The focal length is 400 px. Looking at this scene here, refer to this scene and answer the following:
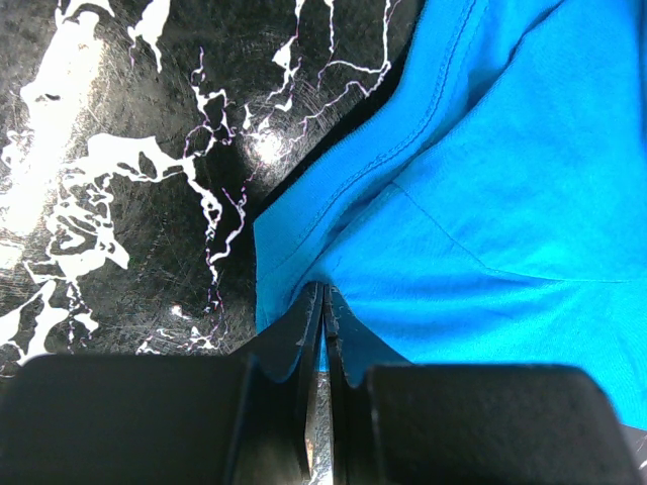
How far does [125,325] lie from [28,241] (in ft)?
0.130

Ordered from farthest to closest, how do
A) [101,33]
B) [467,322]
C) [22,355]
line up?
[467,322]
[22,355]
[101,33]

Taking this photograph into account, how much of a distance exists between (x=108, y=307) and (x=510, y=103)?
157mm

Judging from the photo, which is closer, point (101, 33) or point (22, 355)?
point (101, 33)

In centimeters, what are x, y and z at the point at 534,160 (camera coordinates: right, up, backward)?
(8.2, 3.4, -15.3)

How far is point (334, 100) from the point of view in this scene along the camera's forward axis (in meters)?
0.129

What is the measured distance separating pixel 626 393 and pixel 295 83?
27.9 centimetres

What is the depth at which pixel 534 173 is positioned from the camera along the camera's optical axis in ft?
0.510

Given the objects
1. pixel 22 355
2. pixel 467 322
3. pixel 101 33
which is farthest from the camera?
pixel 467 322

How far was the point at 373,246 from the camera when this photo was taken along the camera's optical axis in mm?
144

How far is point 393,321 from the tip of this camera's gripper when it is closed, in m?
0.034

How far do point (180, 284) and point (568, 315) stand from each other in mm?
186

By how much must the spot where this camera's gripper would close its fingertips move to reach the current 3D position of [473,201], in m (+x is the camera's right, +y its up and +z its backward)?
(0.059, 0.036, -0.001)

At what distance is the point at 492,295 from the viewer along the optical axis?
0.170 metres

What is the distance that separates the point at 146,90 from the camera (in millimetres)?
111

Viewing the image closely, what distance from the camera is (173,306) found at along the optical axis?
138 mm

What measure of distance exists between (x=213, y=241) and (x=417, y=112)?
0.081 m

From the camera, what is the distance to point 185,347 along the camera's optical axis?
5.71 inches

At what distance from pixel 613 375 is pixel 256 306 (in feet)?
0.746

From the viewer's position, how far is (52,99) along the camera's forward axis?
0.104m

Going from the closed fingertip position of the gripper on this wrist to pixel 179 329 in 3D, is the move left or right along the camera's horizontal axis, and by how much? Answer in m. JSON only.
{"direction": "left", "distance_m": 0.051}

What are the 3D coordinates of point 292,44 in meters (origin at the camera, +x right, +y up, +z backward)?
(-0.010, 0.061, -0.119)

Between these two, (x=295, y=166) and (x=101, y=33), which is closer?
(x=101, y=33)

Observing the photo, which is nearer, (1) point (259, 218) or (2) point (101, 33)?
(2) point (101, 33)

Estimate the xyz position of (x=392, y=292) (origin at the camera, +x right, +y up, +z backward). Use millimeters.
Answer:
(26, -18, -154)

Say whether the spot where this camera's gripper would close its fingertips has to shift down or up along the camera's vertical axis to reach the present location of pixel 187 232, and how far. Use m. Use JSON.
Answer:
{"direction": "up", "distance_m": 0.024}

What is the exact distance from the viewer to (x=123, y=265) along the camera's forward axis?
0.127 meters
